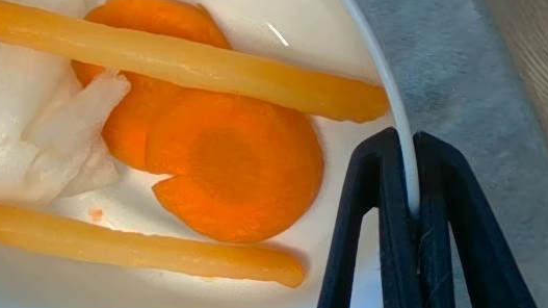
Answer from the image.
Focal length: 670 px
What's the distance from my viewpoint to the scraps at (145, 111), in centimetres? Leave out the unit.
16

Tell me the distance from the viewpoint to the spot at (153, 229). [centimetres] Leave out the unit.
17

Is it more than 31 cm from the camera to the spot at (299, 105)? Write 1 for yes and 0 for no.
0

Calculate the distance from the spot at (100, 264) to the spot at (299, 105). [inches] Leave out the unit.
3

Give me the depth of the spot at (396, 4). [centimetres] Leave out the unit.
74

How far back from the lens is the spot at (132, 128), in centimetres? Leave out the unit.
16

